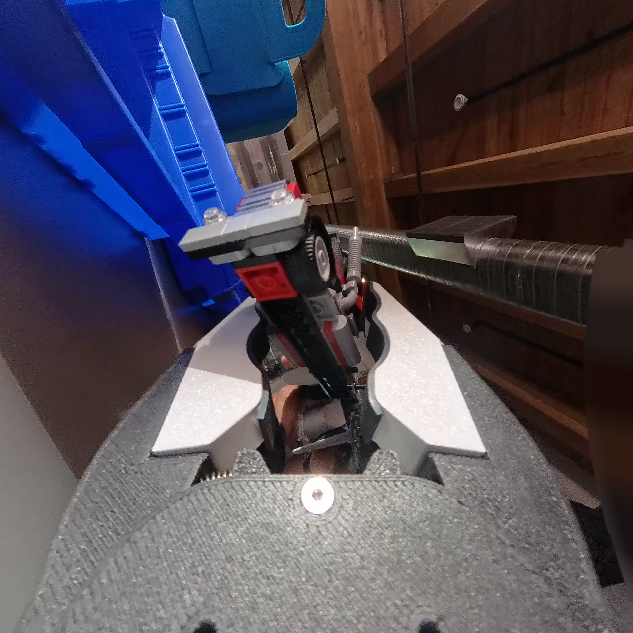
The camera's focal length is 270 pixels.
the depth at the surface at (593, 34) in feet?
The camera is 5.5 feet from the surface at (593, 34).
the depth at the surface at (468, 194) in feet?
The camera is 9.5 feet from the surface at (468, 194).
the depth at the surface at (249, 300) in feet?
The camera is 0.4 feet from the surface at (249, 300).
